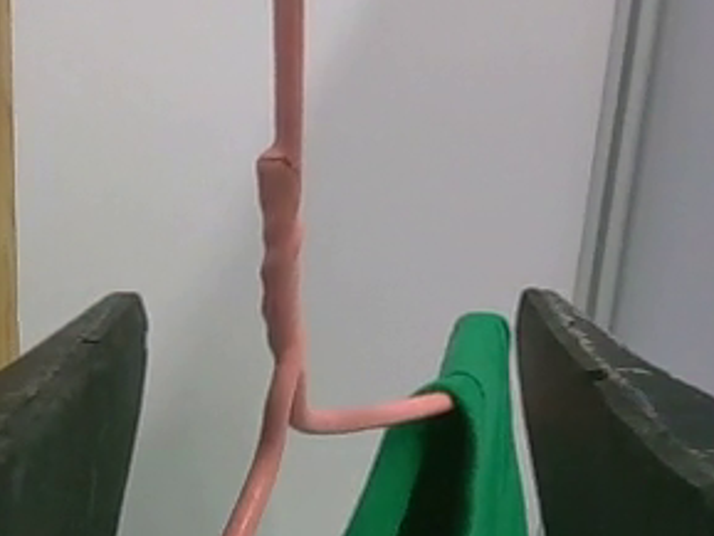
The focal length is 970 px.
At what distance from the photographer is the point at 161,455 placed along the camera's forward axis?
0.428 meters

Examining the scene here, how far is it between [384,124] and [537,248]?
0.800 ft

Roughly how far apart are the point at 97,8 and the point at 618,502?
0.935ft

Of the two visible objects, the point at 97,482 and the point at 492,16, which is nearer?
the point at 97,482

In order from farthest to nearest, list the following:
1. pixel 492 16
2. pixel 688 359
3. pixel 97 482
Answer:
pixel 688 359 > pixel 492 16 > pixel 97 482

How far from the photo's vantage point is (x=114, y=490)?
0.129 m

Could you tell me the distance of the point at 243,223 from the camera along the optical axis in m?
0.430

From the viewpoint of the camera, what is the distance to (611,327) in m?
0.808

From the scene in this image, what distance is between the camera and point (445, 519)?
8.94 inches

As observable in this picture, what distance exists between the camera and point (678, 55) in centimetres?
72.4

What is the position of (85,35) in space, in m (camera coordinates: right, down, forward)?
(-0.095, -0.081, 0.330)

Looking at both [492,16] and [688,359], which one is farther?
[688,359]

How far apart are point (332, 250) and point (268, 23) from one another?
133 millimetres

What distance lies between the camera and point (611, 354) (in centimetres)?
11.6

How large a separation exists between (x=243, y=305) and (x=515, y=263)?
288 millimetres

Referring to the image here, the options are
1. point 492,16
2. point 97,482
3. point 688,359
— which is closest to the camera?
point 97,482

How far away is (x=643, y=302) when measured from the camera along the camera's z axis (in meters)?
0.788

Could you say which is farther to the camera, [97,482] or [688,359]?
[688,359]

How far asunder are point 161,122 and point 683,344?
0.540 m

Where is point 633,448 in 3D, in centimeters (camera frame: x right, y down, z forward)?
(2.6, 1.7, 9.1)

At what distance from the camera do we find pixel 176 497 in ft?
1.459

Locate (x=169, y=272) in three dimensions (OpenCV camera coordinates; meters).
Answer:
(-0.078, 0.002, 0.399)

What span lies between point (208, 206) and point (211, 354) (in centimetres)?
7.1
